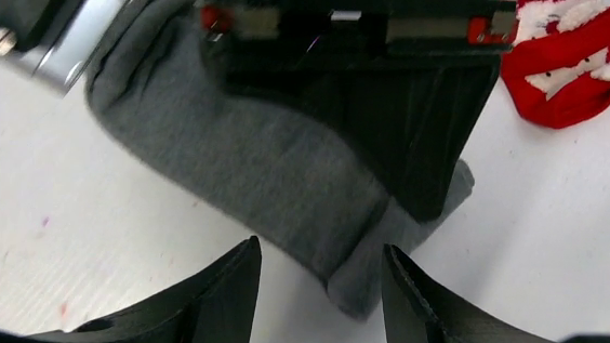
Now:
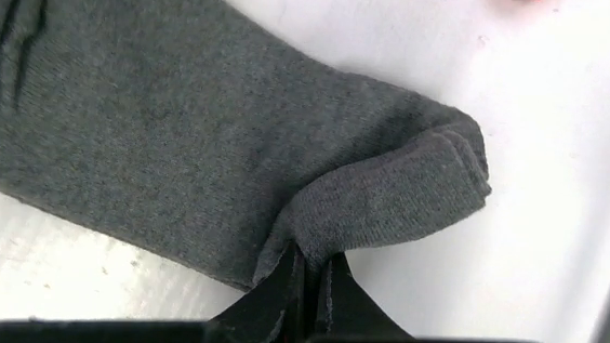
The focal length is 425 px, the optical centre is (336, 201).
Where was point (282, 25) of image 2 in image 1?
hidden
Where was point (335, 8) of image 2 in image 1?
hidden
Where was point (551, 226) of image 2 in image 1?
[565, 312]
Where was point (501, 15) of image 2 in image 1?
[529, 139]
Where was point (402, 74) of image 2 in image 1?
hidden
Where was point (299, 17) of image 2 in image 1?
hidden
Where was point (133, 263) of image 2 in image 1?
hidden
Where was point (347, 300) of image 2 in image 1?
on the gripper
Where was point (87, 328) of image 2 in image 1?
on the gripper
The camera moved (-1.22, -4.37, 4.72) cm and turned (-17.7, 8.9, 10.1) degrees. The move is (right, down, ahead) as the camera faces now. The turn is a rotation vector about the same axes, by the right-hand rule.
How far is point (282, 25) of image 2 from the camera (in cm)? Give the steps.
Match in image 1: hidden, so can't triangulate
Estimated depth ~ 15.5 cm
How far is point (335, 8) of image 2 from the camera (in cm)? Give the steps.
Match in image 1: hidden, so can't triangulate
Estimated depth ~ 16.0 cm
